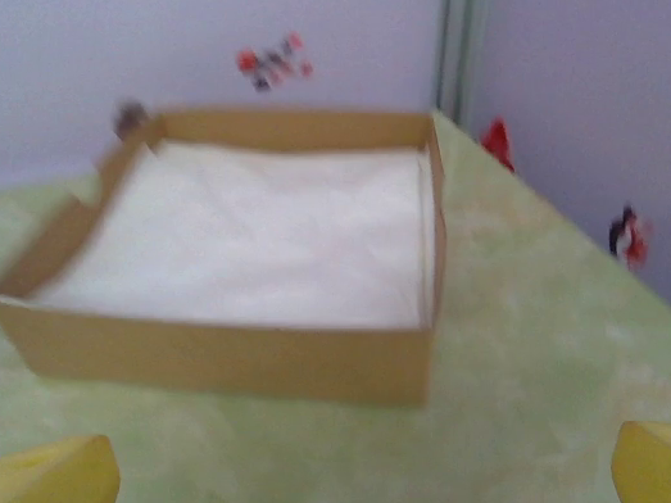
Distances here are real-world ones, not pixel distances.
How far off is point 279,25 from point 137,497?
0.386 m

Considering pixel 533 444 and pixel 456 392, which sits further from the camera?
pixel 456 392

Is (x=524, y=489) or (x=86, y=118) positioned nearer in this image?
(x=524, y=489)

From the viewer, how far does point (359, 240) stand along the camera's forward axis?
29.6cm

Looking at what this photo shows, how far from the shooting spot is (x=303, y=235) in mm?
304

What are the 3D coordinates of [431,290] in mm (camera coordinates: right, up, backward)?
(50, -20, -256)

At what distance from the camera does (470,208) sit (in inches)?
14.58

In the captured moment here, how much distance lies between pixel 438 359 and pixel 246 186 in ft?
0.584

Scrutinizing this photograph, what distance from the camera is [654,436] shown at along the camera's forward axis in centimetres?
7.9

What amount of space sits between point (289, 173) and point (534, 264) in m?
0.179

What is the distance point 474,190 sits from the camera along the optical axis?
1.276ft

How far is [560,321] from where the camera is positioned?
0.282m

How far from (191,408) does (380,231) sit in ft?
0.470

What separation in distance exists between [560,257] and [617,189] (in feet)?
0.284

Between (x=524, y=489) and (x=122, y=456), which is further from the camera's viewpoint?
(x=122, y=456)

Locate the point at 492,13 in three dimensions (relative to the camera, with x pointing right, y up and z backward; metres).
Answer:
(0.143, 0.218, -0.452)

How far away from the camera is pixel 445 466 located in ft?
0.719

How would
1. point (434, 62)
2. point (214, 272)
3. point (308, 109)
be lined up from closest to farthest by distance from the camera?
point (214, 272)
point (308, 109)
point (434, 62)

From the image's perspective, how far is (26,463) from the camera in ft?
0.263

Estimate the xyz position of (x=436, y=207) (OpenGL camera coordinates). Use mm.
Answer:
(62, 27, -306)

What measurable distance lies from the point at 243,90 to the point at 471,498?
393 millimetres

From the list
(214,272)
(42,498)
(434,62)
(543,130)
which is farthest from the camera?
(434,62)

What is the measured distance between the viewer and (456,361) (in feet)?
0.864
